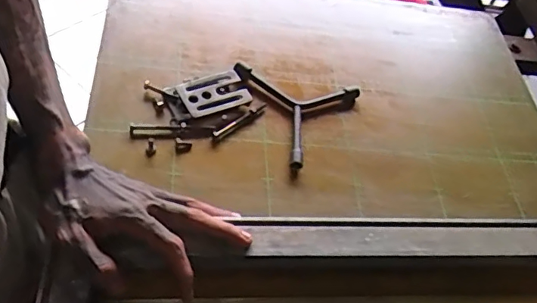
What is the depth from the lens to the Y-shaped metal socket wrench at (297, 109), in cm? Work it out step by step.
Edges: (233, 66), (360, 94)
Real span across the view ≈ 16.1 cm
Span in pixels = √((360 - 233)² + (94 - 66)²) = 130 px
Focal length ≈ 510 px
Distance from the camera = focal length · real span / span in pixels = 510 · 16.1 / 130 = 63.2 cm
